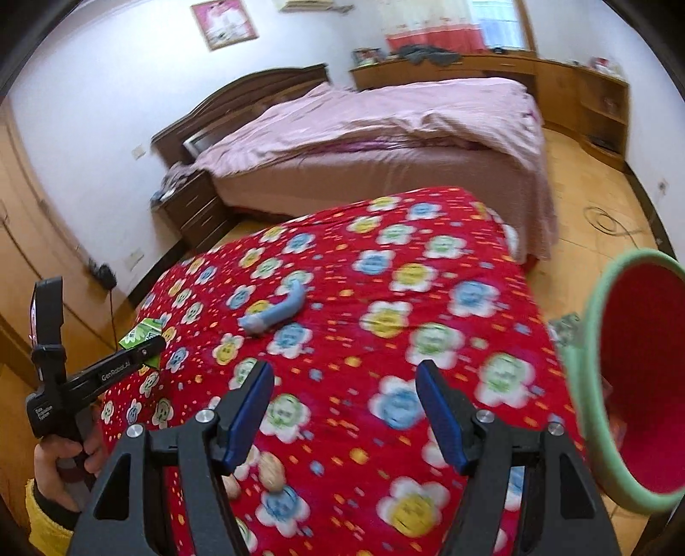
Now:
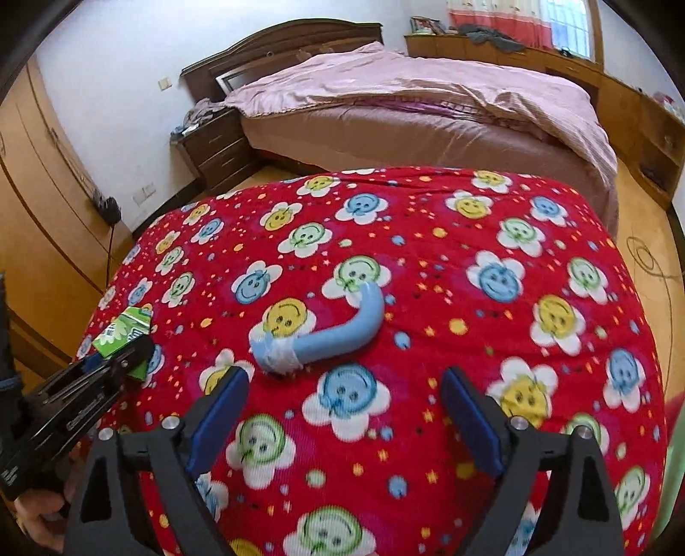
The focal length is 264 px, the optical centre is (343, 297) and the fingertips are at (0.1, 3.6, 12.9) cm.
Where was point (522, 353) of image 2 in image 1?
[384, 297]
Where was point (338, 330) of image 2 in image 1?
[281, 305]
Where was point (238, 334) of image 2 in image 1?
[233, 324]
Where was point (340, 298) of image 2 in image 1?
[285, 294]
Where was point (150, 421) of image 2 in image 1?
[182, 388]
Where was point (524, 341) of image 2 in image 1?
[386, 291]
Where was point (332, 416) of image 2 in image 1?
[282, 348]
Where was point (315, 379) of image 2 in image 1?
[273, 333]
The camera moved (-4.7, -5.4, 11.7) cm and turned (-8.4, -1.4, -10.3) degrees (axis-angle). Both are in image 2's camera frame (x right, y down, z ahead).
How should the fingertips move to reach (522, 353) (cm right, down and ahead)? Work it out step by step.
In image 1: (384, 297)
Lens distortion: too large to triangulate
Depth ≈ 11.0 cm
Right of the camera ≈ 9.1 cm
Down from the camera ≈ 2.9 cm
From the fingertips = (right, down, depth) - fingertips = (9.1, 2.9, 11.0) - (0.1, 3.6, 12.9) = (9.0, -0.7, -1.9) cm
Between the fingers? no
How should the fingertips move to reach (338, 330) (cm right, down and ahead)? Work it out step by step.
In image 1: (281, 305)
Lens distortion: small
Corrected for the turn = (281, 305) rotated by (8.4, 1.4, 10.3) degrees = (290, 256)
Shift in y = 256 - 330 = -74 px
Pixels from centre = 256 - 297 = -41 px
Depth = (focal length * move down - pixels from centre * move ahead) / shift = (264 * (-5.4) - (-41) * 11.7) / (-74) = (-1425.6 - (-479.7)) / (-74) = -945.9 / (-74) = 12.8 cm
Right of the camera = (x - centre x) * depth / focal length = (338 - 343) * 12.8 / 264 = -0.2 cm
Down from the camera = (y - centre y) * depth / focal length = (330 - 297) * 12.8 / 264 = 1.6 cm
From the fingertips = (right, down, depth) - fingertips = (-0.2, 1.6, 12.8) - (0.1, 3.6, 12.9) = (-0.3, -2.0, -0.1) cm
Between the fingers? no
